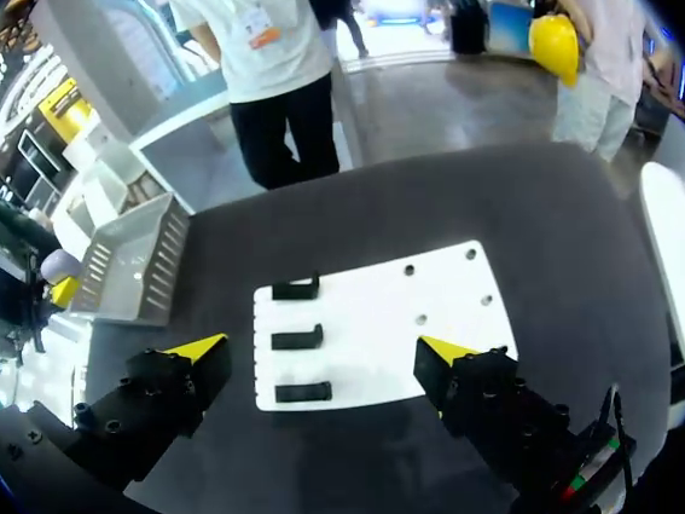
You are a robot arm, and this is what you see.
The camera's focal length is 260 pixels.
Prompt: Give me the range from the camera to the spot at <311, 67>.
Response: ~601 millimeters

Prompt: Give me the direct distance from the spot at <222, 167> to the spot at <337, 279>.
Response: ~1719 millimeters

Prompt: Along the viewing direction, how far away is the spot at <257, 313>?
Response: ~305 millimeters

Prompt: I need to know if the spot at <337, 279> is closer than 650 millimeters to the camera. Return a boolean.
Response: true

